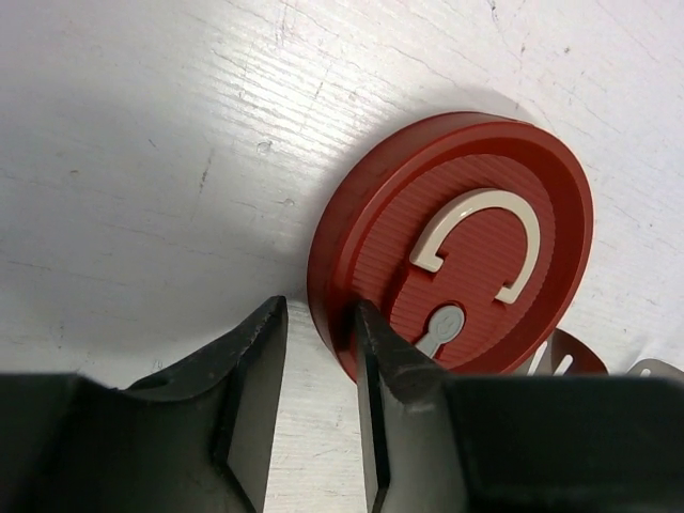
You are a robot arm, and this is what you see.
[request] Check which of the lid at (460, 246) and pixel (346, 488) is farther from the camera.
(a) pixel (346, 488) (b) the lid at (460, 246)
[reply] (a) pixel (346, 488)
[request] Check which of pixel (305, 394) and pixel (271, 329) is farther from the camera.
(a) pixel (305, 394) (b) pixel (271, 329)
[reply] (a) pixel (305, 394)
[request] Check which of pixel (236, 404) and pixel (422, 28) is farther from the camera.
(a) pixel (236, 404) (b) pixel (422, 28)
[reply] (b) pixel (422, 28)
